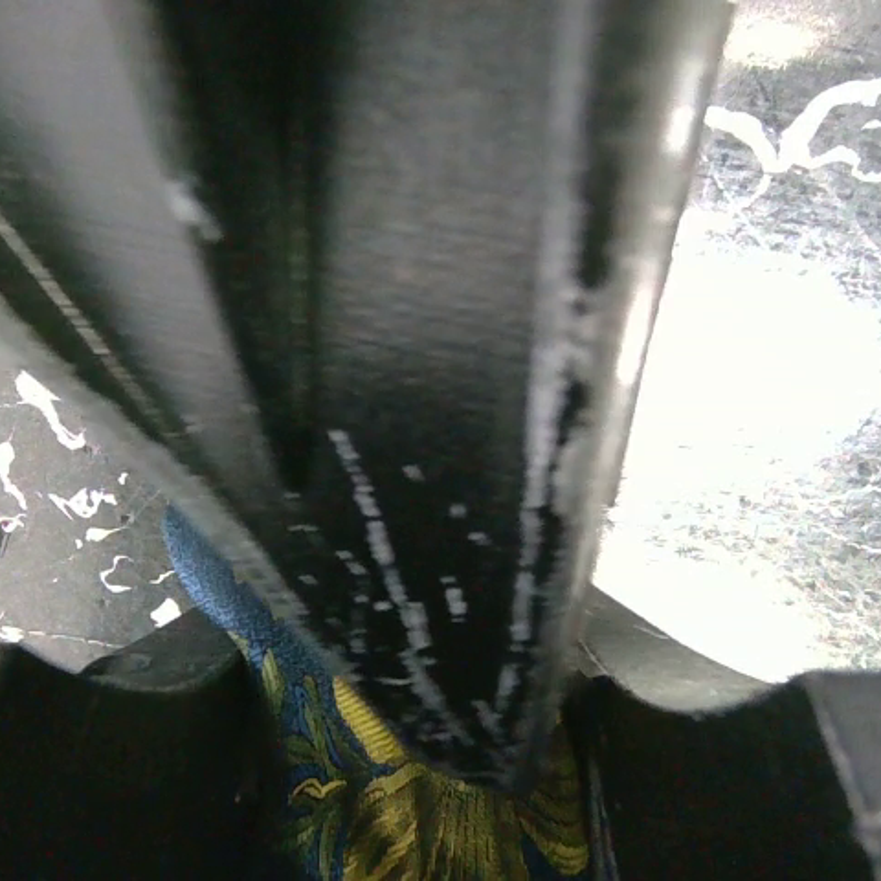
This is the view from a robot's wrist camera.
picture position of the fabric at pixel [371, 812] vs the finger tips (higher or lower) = lower
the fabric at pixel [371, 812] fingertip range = 0.065 metres
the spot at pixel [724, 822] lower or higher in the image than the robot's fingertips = lower
